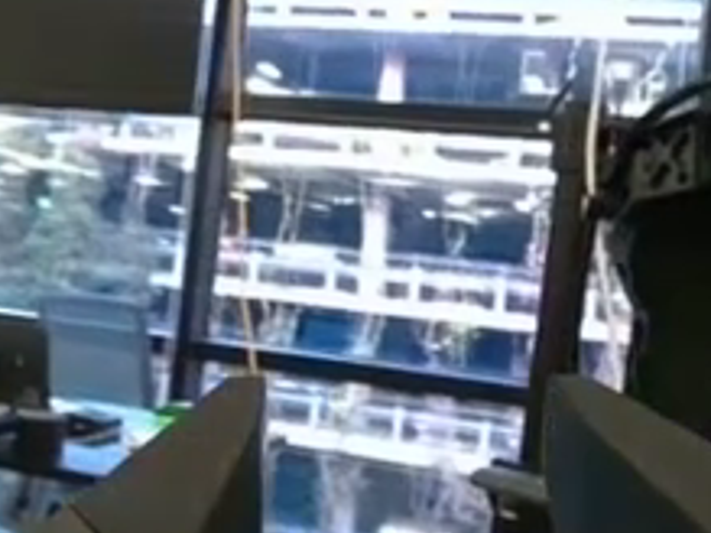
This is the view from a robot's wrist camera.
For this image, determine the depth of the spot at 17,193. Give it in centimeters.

333.5 cm

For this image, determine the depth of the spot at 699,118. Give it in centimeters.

44.8 cm

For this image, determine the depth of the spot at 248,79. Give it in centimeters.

316.1 cm

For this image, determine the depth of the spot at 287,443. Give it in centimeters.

313.0 cm

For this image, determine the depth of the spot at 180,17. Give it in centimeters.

318.1 cm

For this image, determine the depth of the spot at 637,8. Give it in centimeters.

292.9 cm

